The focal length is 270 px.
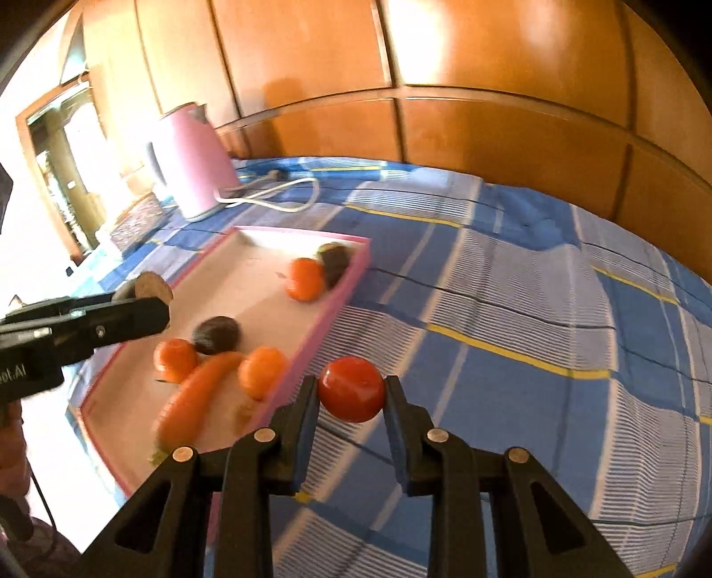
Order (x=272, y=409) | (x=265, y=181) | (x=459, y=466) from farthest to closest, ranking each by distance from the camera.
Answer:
(x=265, y=181) > (x=272, y=409) > (x=459, y=466)

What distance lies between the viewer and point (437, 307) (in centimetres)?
22.5

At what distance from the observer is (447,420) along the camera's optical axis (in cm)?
15.6

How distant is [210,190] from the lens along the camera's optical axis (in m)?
0.438

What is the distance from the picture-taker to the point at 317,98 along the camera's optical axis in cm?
39.5

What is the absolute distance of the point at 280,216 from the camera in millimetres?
383

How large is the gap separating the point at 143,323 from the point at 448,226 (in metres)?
0.309

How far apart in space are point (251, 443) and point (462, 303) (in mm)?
202

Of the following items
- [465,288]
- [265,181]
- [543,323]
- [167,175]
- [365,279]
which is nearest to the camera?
[543,323]

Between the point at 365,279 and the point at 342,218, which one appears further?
the point at 342,218

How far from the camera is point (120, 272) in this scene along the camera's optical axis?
418 mm

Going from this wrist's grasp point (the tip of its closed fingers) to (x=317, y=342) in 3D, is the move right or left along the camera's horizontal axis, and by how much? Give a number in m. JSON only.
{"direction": "left", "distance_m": 0.026}

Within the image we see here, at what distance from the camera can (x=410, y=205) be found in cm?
33.5

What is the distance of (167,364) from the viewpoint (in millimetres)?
178

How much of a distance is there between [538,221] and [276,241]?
12.78 inches

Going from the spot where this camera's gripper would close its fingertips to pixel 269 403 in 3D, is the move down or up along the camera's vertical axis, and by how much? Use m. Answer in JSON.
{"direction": "down", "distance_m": 0.019}

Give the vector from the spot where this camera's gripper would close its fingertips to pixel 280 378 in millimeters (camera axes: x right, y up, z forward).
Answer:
(-44, -6, 33)

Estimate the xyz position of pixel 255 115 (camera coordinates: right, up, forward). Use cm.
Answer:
(-21.1, 43.4, 47.0)

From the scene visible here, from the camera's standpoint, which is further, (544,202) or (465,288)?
(544,202)

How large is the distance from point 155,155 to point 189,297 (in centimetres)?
42.4

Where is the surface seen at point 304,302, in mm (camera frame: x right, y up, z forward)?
(-41, 7, 247)

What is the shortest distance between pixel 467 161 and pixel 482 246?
20.1 cm

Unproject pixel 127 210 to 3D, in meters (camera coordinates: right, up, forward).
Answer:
(-0.516, 0.230, 0.446)

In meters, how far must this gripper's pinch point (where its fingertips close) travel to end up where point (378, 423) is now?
0.051

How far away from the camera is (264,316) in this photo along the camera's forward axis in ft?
0.794

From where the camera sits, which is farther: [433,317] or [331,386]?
[433,317]

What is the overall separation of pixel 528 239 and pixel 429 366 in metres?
0.210
